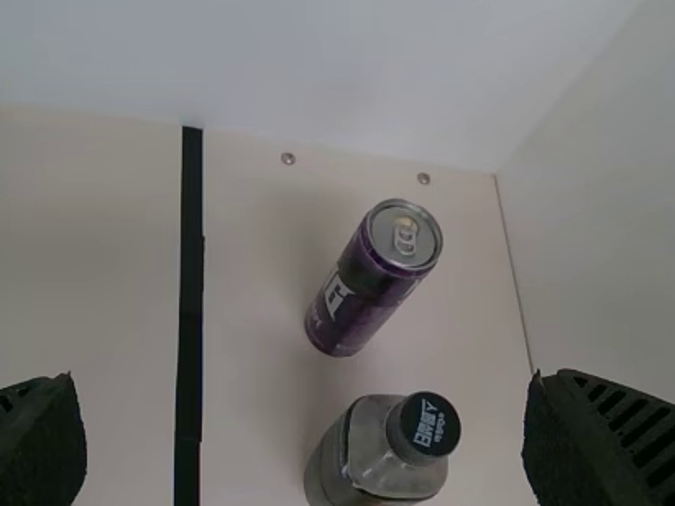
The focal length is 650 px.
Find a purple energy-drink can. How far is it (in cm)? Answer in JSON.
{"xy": [394, 247], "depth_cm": 42.0}
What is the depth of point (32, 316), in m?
0.48
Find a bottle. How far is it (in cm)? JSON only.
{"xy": [380, 460], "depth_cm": 37.8}
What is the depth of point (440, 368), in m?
0.57
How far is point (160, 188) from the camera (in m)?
0.55
